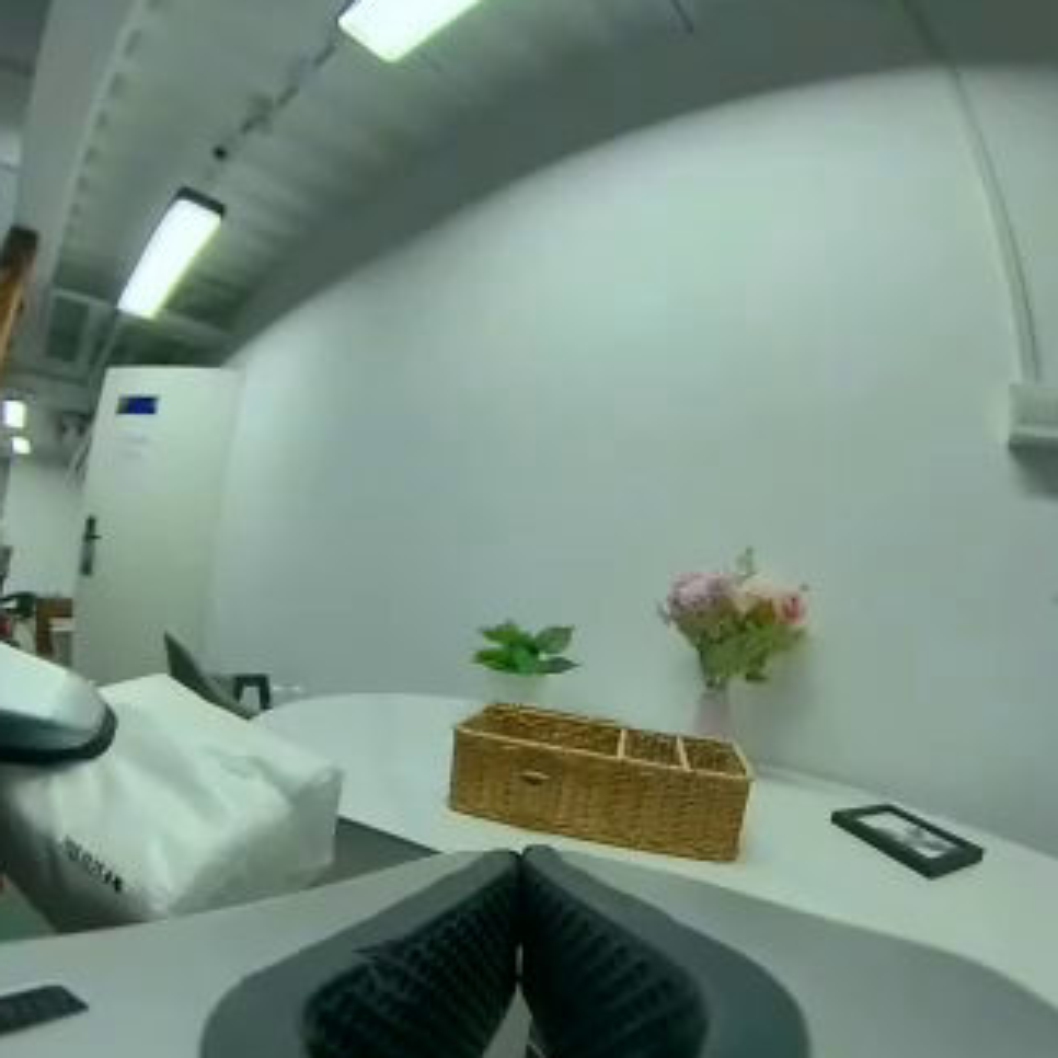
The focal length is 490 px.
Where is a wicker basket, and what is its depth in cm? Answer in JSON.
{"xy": [543, 770], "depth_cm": 51.5}
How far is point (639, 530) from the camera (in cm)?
99.9
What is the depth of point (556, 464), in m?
1.144
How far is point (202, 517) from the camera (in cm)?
270.1
